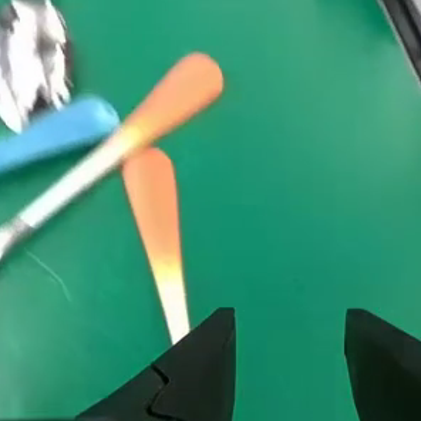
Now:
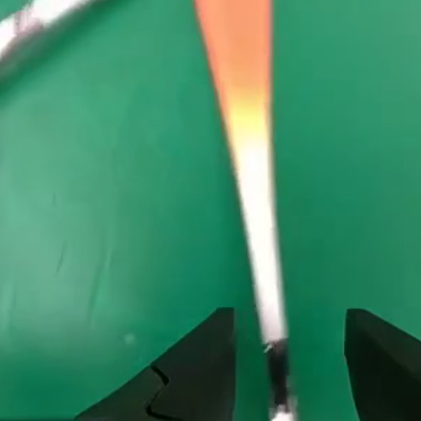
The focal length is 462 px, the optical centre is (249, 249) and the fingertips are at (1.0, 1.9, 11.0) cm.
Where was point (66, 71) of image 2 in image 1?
[42, 256]
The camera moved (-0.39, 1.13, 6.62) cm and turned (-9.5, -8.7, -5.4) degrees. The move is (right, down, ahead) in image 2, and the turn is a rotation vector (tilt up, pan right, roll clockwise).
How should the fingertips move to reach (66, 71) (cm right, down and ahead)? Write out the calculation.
Match in image 1: (42, 256)
Lens distortion: small
Corrected for the turn = (42, 256) rotated by (9.5, 8.7, 5.4) degrees = (123, 165)
Parallax in y = 165 − 71 = 94 px
Pixels from centre = 165 − 249 = -84 px
Depth = (focal length × move down − pixels from centre × move ahead) / parallax = (462 × 1.13 − (-84) × 6.62) / 94 = (522.06 − (-556.08)) / 94 = 1078.14 / 94 = 11.5 cm
Right of the camera = (x − centre x) × depth / focal length = (66 − 249) × 11.5 / 462 = -4.6 cm
Down from the camera = (y − centre y) × depth / focal length = (71 − 249) × 11.5 / 462 = -4.4 cm
Offset = (right, down, depth) − fingertips = (-4.6, -4.4, 11.5) − (1.0, 1.9, 11.0) = (-5.6, -6.3, 0.5) cm
Between the fingers? no
